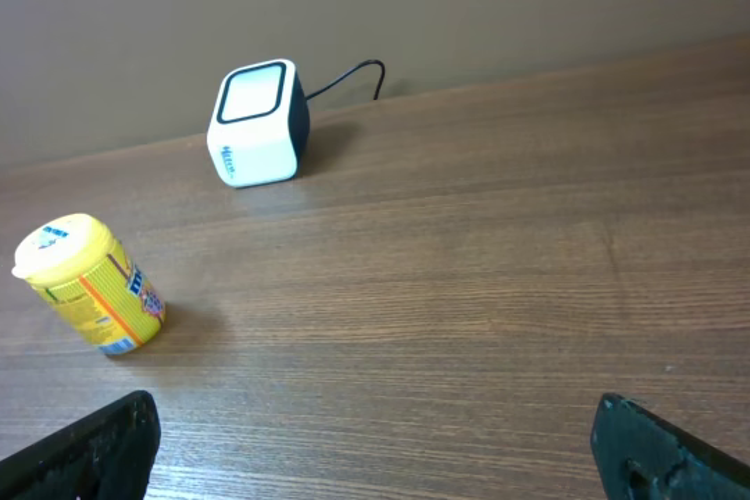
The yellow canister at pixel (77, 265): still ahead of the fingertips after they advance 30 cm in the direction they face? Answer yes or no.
No.
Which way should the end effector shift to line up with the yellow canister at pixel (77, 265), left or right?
Left.
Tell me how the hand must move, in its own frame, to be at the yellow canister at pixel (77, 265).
Left by 18.5 cm, down by 5.3 cm, forward by 17.2 cm.
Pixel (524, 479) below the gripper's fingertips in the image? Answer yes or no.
Yes.
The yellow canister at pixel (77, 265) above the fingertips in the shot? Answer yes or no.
Yes.
